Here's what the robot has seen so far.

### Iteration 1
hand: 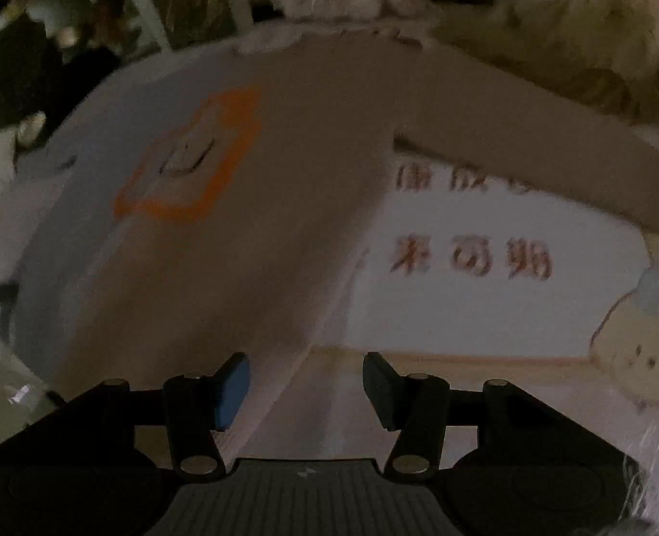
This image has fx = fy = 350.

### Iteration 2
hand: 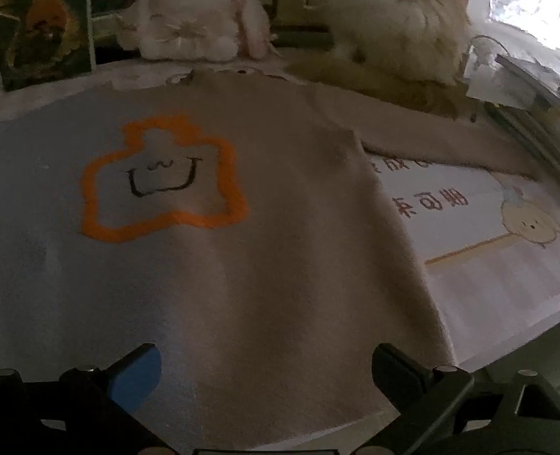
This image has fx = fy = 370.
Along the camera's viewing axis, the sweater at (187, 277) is 23.7 cm out.
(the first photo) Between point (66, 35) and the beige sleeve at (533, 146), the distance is 95.0 cm.
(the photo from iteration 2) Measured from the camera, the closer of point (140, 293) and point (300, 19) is point (140, 293).
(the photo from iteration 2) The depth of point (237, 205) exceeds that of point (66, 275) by 6.1 cm.
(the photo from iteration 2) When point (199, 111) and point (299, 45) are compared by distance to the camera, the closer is point (199, 111).
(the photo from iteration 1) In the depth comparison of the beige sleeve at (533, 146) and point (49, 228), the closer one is the beige sleeve at (533, 146).
